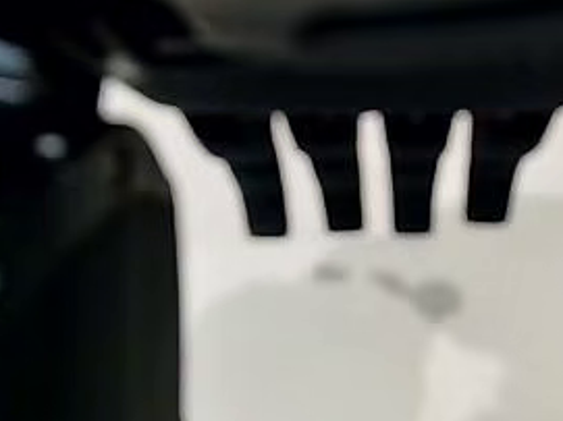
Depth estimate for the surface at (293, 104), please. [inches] 3.1 inches
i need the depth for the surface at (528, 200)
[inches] 8.4 inches
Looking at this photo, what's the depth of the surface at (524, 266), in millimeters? 204 millimeters
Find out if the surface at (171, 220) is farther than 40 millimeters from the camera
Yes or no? Yes
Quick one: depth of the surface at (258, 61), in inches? 2.7 inches
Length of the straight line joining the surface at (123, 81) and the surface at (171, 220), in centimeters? 2.7 centimeters
